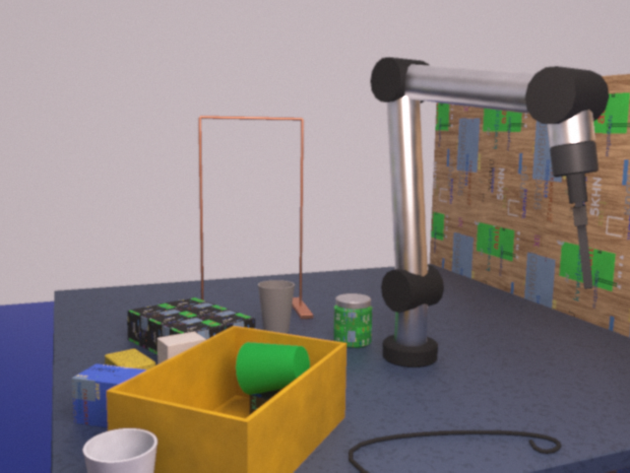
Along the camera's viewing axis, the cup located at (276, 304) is 1395 millimeters out.
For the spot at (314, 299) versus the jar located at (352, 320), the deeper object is the spot at (314, 299).
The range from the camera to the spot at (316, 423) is 909 millimeters.
